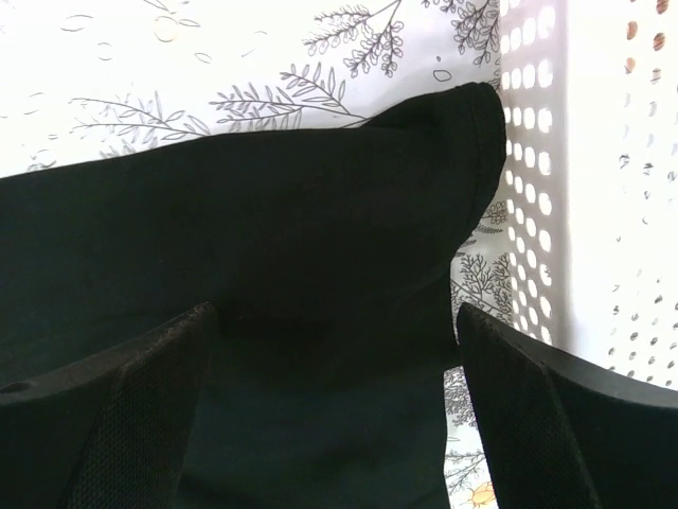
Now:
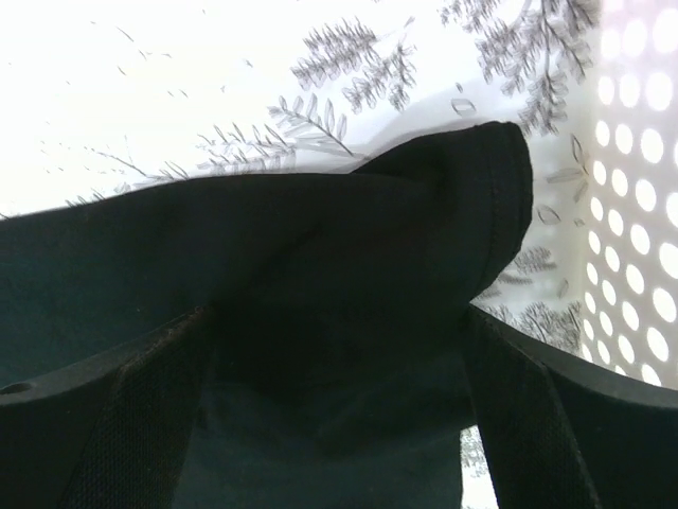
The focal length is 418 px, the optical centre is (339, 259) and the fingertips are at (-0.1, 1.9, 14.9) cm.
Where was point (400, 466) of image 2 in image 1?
[391, 405]
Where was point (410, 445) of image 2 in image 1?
[399, 382]
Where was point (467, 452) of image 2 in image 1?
[450, 397]
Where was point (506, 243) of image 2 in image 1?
[488, 188]
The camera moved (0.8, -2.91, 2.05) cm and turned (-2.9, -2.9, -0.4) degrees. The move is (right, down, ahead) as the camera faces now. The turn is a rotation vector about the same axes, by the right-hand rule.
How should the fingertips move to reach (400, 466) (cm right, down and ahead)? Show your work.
In image 1: (391, 405)
Lens distortion: small
Without the rotation = (391, 405) rotated by (2.9, 2.9, 0.4) degrees = (411, 383)
Shift in y = 383 − 466 = -83 px
Pixels from centre = 383 − 259 = 124 px
Depth = (focal length × move down − pixels from centre × move ahead) / shift = (418 × (-2.91) − 124 × 2.05) / (-83) = (-1216.38 − 254.2) / (-83) = -1470.58 / (-83) = 17.7 cm
Right of the camera = (x − centre x) × depth / focal length = (400 − 339) × 17.7 / 418 = 2.6 cm
Down from the camera = (y − centre y) × depth / focal length = (466 − 259) × 17.7 / 418 = 8.8 cm
From the fingertips = (right, down, depth) − fingertips = (2.6, 8.8, 17.7) − (-0.1, 1.9, 14.9) = (2.7, 6.9, 2.8) cm
Would the fingertips close on that exact spot? no
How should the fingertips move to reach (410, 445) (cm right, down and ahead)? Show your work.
In image 1: (399, 382)
Lens distortion: small
Without the rotation = (399, 382) rotated by (2.9, 2.9, 0.4) degrees = (419, 361)
Shift in y = 361 − 445 = -84 px
Pixels from centre = 361 − 259 = 102 px
Depth = (focal length × move down − pixels from centre × move ahead) / shift = (418 × (-2.91) − 102 × 2.05) / (-84) = (-1216.38 − 209.1) / (-84) = -1425.48 / (-84) = 17.0 cm
Right of the camera = (x − centre x) × depth / focal length = (410 − 339) × 17.0 / 418 = 2.9 cm
Down from the camera = (y − centre y) × depth / focal length = (445 − 259) × 17.0 / 418 = 7.6 cm
From the fingertips = (right, down, depth) − fingertips = (2.9, 7.6, 17.0) − (-0.1, 1.9, 14.9) = (3.0, 5.7, 2.1) cm
Would the fingertips close on that exact spot? no
